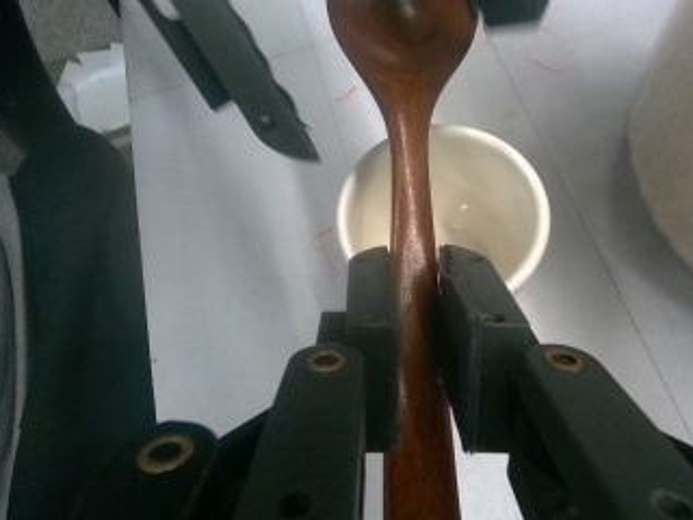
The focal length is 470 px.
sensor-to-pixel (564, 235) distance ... 20.2cm
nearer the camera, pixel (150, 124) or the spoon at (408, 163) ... the spoon at (408, 163)
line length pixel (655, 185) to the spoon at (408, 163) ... 11.8cm
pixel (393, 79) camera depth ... 11.3cm
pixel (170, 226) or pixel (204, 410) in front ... pixel (204, 410)
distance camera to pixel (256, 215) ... 23.0cm
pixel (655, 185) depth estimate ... 16.8cm
